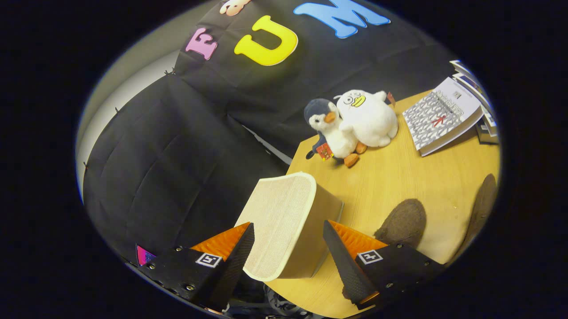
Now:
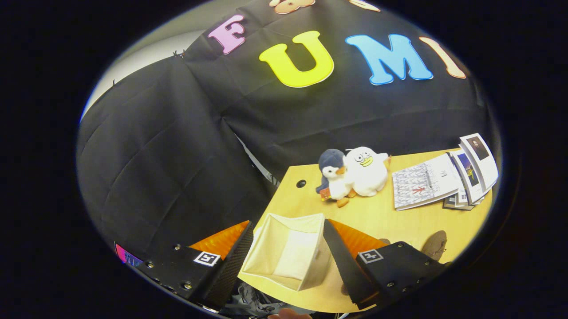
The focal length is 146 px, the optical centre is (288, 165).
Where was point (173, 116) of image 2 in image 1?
[180, 122]
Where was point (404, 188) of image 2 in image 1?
[421, 124]
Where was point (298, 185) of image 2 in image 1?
[307, 157]
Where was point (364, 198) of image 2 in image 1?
[377, 150]
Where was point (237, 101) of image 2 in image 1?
[233, 94]
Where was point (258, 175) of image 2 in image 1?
[277, 161]
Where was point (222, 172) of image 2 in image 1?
[238, 162]
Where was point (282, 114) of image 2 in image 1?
[274, 92]
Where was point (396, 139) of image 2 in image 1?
[397, 84]
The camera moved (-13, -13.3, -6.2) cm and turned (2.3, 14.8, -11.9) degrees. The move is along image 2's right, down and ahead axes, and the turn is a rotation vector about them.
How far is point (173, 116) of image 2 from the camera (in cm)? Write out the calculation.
In image 1: (180, 122)
Lens distortion: too large to triangulate
Depth by eye ≈ 64.5 cm
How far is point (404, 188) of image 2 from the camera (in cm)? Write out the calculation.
In image 1: (421, 124)
Lens distortion: too large to triangulate
Depth by eye ≈ 38.2 cm
